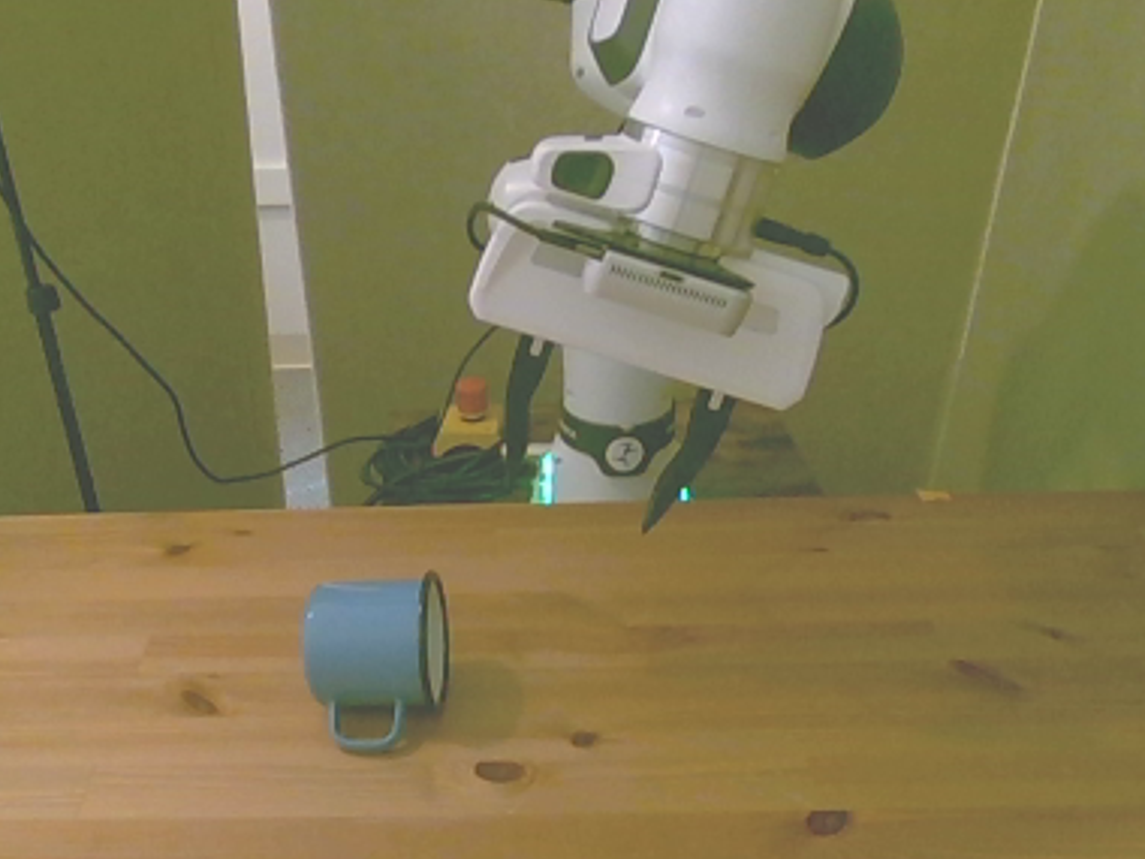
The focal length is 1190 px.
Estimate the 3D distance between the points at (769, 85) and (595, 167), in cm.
9.3
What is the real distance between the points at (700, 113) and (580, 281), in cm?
10.7
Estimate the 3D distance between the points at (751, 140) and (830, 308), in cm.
11.1
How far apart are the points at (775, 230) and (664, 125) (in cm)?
9.1
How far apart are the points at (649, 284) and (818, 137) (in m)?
0.148
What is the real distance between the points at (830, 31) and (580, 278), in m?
0.171
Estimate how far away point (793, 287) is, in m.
0.647
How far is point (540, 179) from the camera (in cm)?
62.8
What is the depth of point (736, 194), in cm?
61.2
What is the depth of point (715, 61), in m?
0.585
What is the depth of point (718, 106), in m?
0.594
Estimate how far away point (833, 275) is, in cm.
65.5
